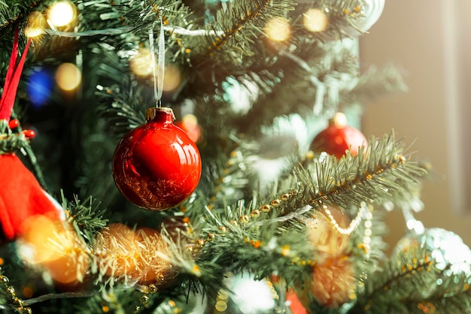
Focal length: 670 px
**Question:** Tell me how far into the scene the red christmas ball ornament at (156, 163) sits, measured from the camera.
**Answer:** 42.7 cm.

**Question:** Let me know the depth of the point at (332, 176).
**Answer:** 43.7 cm.

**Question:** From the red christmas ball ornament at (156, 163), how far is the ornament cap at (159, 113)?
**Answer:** 4.0 cm.

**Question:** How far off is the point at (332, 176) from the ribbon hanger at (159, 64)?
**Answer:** 13.7 cm.

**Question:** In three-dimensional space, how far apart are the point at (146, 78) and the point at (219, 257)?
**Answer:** 19.0 cm.

